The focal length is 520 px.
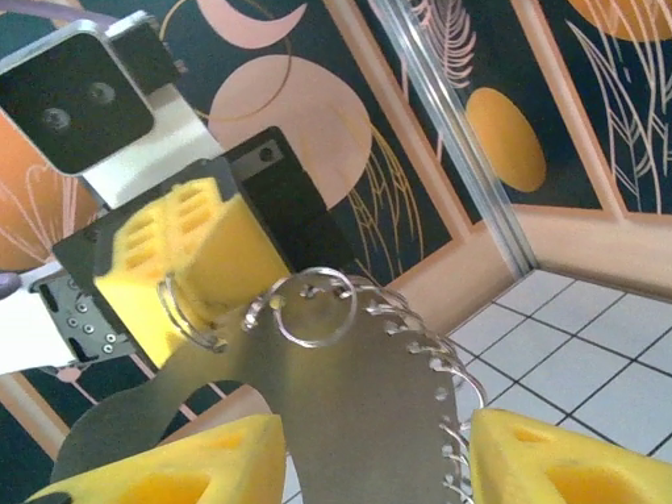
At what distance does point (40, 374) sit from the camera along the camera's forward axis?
2.482 ft

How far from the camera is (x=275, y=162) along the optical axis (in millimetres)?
221

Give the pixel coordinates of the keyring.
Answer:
(316, 308)

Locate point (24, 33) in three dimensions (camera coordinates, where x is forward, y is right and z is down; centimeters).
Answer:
(69.8, -40.9, -28.7)

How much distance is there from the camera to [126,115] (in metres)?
0.196

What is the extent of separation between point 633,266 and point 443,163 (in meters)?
0.339

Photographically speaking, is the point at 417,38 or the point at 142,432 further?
the point at 417,38

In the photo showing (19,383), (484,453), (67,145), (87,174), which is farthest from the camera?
(19,383)

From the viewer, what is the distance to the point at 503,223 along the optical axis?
0.891 metres

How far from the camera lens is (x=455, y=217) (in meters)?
0.893

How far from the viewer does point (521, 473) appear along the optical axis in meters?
0.066

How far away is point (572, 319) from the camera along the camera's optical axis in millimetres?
693

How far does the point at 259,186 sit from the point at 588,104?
1.668 ft

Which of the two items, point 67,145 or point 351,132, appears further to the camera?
point 351,132

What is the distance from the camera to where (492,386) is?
66.9 centimetres

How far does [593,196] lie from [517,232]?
0.751ft

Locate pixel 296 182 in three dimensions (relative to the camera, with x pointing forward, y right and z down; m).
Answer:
(0.221, -0.016, -0.030)

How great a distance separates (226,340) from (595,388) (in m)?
0.545
